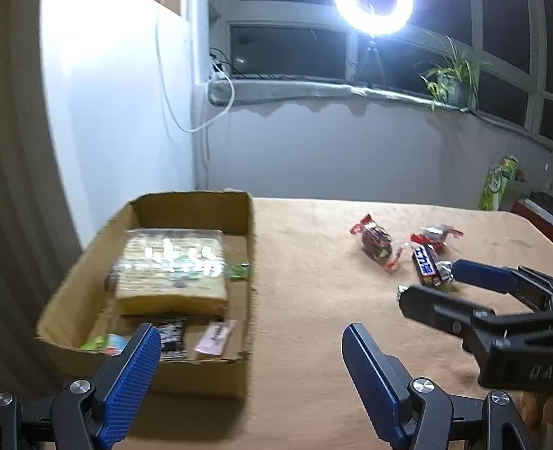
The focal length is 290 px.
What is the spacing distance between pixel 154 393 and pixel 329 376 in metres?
0.144

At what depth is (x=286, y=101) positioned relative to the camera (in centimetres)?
81.3

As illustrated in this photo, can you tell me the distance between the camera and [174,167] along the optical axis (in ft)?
2.086

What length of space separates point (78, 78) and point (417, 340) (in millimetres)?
435

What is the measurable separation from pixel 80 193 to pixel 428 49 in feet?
5.166

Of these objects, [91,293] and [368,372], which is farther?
[91,293]

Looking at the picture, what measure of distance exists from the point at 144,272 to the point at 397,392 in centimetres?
23.7

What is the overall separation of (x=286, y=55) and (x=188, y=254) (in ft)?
4.929

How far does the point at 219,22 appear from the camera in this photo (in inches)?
48.68

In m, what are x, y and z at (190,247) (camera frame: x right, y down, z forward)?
(-0.084, 0.022, 0.277)

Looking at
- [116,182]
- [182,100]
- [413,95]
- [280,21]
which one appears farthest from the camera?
[280,21]

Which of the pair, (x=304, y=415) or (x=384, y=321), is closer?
(x=304, y=415)

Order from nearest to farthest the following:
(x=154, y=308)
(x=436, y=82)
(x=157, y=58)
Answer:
(x=154, y=308) → (x=157, y=58) → (x=436, y=82)

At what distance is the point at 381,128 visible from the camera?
85.9cm

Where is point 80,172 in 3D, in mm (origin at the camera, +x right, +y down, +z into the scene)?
(-202, -60, 252)

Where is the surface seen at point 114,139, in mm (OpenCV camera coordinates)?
(-211, -118, 334)

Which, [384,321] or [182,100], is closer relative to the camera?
[384,321]

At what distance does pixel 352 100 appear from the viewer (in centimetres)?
81.9

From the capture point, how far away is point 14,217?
22.5cm

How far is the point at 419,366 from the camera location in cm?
22.0

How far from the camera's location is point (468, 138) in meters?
0.879

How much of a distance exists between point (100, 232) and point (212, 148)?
24.78 inches

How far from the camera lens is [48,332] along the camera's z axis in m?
0.168
